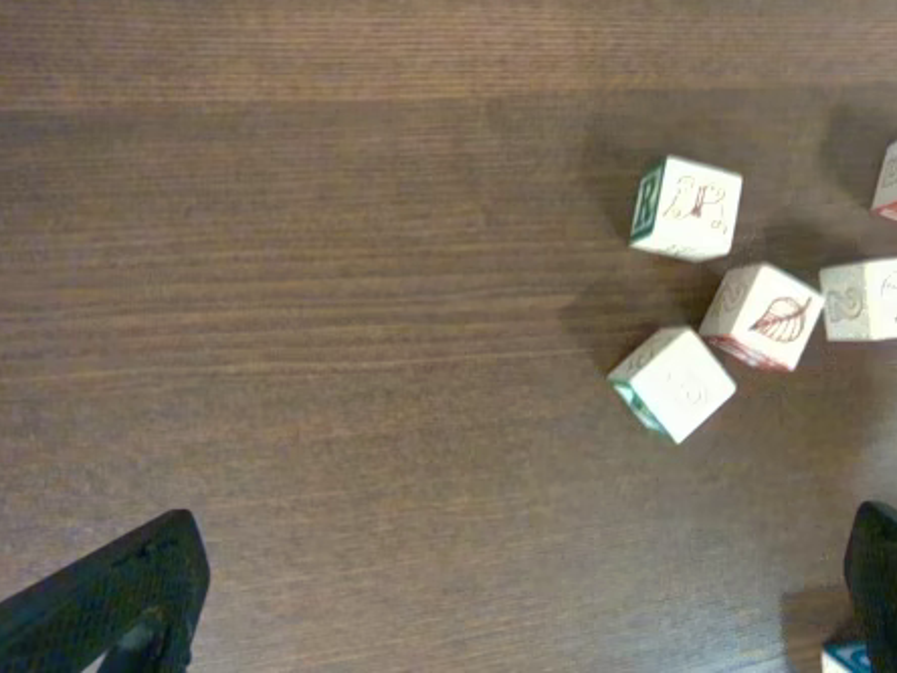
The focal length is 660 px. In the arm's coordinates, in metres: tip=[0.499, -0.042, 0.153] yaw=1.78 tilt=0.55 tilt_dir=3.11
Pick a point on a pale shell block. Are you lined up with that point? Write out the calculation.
Pale shell block: at (687, 190)
Where the gripper would land: (466, 431)
Error right in the image ≈ 0.078 m
Error up in the image ≈ 0.091 m
Image right, in the arm's axes = (cos(yaw), sin(yaw)) = (cos(1.78), sin(1.78)) = (-0.208, 0.978)
Image up, in the arm's axes = (-sin(yaw), cos(yaw)) = (-0.978, -0.208)
Move = error right × image right + error up × image up = 0.078 × (-0.208, 0.978) + 0.091 × (-0.978, -0.208) = (-0.105, 0.057) m
Goal = tip + move = (0.499, -0.042) + (-0.105, 0.057) = (0.394, 0.015) m
Length of the move = √((-0.105)² + 0.057²) = 0.119 m
Lined up (within 0.02 m)? 0.119 ≥ 0.02, so no
